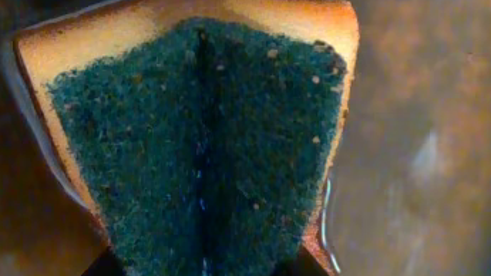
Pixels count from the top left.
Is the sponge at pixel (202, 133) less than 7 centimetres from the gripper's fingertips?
yes
